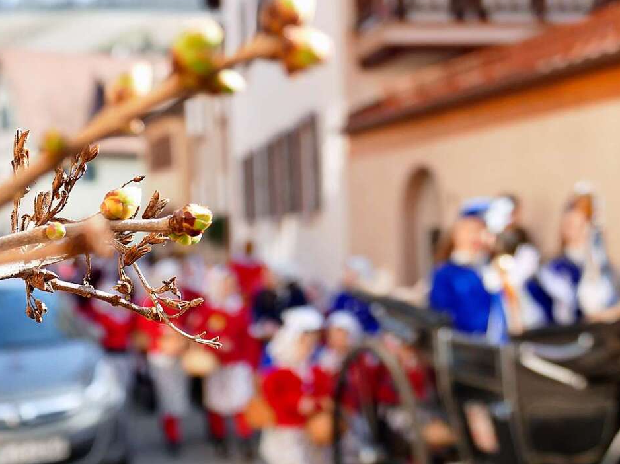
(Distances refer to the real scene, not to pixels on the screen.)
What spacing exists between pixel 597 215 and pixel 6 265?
4.98 metres

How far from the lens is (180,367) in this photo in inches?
325

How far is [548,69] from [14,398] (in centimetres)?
375

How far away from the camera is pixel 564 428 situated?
3.75 meters

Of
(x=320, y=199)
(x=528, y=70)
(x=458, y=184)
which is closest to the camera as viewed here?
(x=528, y=70)

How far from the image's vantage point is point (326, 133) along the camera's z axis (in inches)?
468

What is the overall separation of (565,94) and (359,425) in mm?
2498

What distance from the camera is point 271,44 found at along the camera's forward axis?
48 cm

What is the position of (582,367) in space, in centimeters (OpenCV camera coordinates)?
(91, 45, 361)

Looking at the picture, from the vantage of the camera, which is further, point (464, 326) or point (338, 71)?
point (338, 71)

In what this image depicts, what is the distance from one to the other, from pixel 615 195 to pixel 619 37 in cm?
98

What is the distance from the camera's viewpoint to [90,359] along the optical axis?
22.7ft

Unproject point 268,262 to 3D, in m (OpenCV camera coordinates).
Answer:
(-0.57, 0.41, 14.78)

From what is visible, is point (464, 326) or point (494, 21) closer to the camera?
point (464, 326)

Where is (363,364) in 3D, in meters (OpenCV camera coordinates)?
(0.26, 0.64, 5.23)

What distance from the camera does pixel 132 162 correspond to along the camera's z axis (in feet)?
5.18

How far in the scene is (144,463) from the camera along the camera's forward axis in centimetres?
754

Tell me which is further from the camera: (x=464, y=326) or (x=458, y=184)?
(x=458, y=184)

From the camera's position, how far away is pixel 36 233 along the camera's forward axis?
61 centimetres

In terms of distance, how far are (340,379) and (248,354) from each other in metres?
2.82

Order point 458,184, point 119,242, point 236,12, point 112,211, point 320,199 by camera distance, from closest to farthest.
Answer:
point 112,211 < point 119,242 < point 458,184 < point 320,199 < point 236,12

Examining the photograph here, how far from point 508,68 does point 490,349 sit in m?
3.92

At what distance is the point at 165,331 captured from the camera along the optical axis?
7814 millimetres
